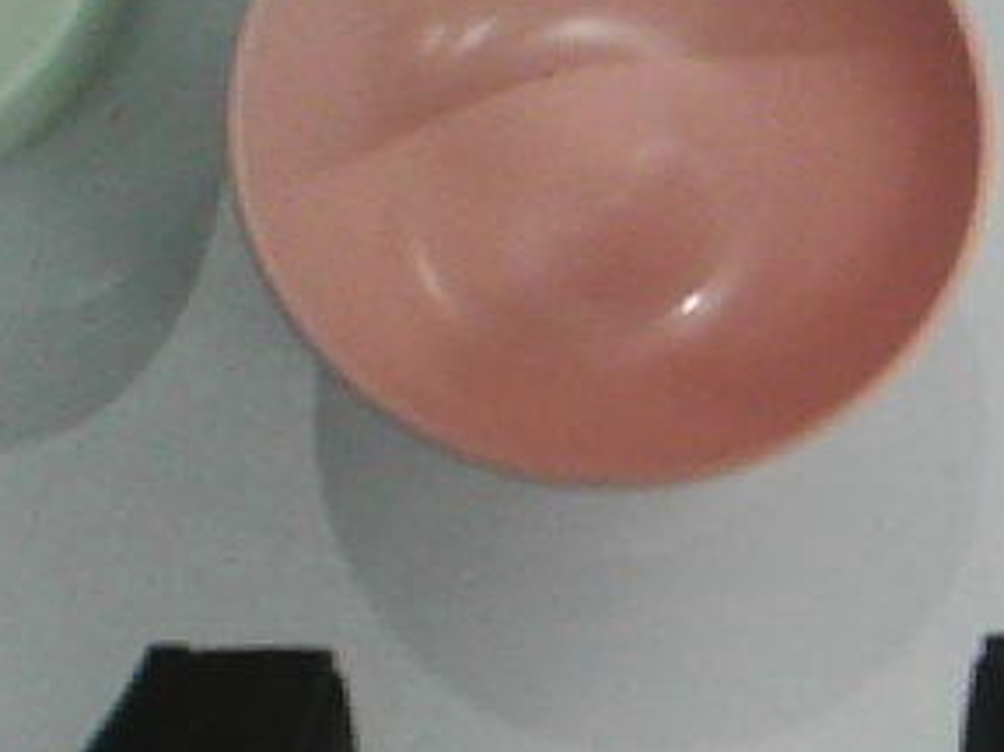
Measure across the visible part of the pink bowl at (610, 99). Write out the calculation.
True span ≈ 13.6 cm
Edge pixels: (229, 132), (984, 132)
Apparent span = 984 - 229 = 755 px
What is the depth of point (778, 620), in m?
0.34
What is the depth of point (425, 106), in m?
0.34
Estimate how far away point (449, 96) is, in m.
0.34
